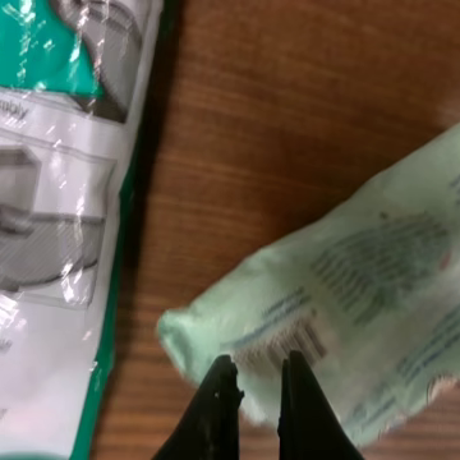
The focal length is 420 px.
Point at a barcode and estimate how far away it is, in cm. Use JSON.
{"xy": [258, 359], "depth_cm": 10.7}
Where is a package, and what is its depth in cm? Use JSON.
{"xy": [392, 291], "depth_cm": 11.7}
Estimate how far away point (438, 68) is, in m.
0.13
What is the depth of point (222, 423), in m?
0.07
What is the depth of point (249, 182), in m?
0.13
